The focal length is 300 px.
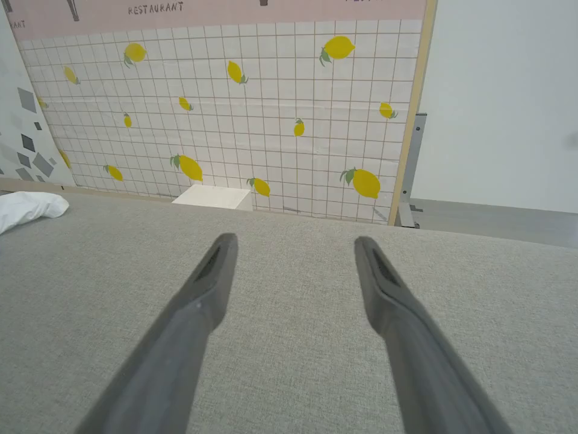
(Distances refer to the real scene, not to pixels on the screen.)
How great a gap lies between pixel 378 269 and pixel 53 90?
1325 millimetres

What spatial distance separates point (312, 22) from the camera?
2.321 feet

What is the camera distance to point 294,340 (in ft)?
0.801

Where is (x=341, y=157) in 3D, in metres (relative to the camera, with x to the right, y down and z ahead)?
(0.152, -0.170, 0.856)

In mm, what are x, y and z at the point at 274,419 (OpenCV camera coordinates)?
(-10, 133, 194)

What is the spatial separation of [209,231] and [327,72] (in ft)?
1.862

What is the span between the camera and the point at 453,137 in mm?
917

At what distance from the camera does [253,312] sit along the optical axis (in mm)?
270

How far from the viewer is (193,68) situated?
0.837m

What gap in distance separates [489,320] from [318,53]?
69.6 cm

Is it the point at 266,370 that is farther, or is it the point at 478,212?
the point at 478,212

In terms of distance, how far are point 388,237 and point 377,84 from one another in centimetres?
51.1

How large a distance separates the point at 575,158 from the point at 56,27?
1617 millimetres

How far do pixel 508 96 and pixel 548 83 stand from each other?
98mm

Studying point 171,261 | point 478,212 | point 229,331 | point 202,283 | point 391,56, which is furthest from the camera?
point 478,212

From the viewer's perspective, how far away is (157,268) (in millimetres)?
326

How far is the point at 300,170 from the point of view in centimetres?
91.3

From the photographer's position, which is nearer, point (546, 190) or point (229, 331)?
point (229, 331)

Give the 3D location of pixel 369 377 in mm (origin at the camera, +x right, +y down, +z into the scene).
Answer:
(59, 117, 217)

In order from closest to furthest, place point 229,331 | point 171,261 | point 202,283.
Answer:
point 202,283, point 229,331, point 171,261

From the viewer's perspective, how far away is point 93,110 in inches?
39.37

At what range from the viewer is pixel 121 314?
269 mm
